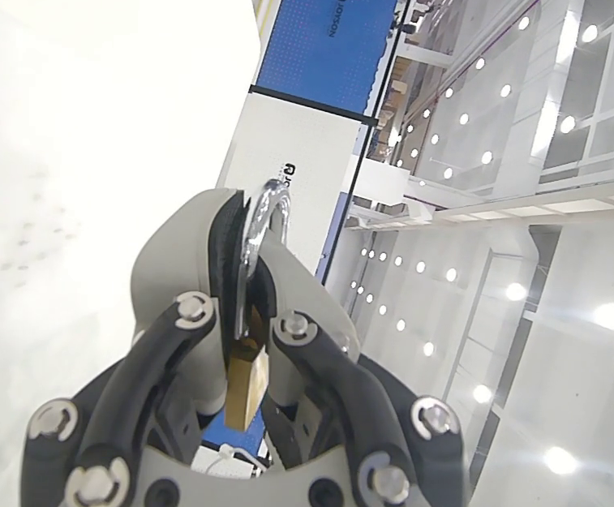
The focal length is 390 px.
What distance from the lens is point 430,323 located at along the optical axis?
652.1cm

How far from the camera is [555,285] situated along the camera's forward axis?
5.265 meters

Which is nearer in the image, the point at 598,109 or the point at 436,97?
the point at 598,109

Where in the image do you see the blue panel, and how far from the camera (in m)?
[329, 21], 2.855 m

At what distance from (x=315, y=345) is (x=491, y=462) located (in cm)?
607.0

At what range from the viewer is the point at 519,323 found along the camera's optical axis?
5.335 metres

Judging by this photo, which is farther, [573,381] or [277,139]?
[573,381]

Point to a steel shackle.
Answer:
(265, 209)

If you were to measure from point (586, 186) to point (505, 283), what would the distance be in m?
1.637

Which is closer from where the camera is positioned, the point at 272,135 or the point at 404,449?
the point at 404,449

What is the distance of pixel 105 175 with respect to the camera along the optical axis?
267mm

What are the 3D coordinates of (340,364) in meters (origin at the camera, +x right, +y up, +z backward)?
(0.007, -0.023, -0.084)

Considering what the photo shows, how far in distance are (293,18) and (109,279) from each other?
3107 mm

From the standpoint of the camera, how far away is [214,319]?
0.091 m

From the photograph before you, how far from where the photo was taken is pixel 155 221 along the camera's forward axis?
0.412 meters

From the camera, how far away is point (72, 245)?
255mm

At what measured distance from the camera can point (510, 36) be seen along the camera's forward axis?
5.414 m

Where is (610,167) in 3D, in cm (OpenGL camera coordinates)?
(318.4, 90.2, -430.1)

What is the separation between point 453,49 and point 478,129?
1.427 meters
